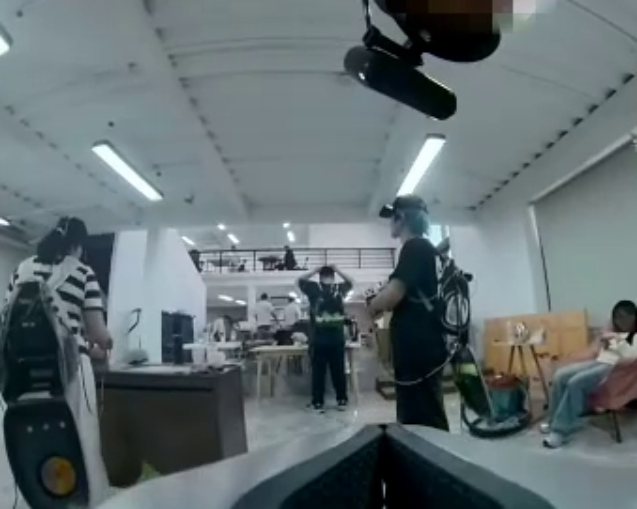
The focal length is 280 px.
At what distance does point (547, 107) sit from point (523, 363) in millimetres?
2544

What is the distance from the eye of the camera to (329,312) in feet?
10.139

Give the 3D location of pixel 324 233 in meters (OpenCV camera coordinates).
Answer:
(0.092, -0.362, 5.008)

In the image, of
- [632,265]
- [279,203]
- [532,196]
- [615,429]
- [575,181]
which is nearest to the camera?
[615,429]

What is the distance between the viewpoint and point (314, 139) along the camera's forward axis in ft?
9.739

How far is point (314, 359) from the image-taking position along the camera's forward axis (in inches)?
125.09

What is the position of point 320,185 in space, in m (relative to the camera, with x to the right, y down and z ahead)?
(0.012, -0.951, 3.906)

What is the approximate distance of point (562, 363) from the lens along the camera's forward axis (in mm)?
1752

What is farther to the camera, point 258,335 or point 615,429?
point 258,335

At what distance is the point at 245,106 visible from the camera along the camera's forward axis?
2.493 m

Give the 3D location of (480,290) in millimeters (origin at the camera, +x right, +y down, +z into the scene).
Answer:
(2762, 584, 4344)

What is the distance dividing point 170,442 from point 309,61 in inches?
101.26

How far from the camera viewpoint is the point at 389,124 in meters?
2.689

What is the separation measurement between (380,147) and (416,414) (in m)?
2.778

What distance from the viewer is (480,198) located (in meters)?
4.087

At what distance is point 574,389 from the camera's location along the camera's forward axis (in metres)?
1.344

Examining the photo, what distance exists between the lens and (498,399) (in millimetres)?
1968

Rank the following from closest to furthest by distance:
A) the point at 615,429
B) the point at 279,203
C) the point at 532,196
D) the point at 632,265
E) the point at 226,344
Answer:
the point at 615,429, the point at 632,265, the point at 532,196, the point at 226,344, the point at 279,203

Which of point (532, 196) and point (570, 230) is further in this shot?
point (532, 196)

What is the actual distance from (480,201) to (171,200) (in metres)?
4.827

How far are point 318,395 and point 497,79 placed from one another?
366.7cm

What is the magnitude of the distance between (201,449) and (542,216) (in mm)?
4284
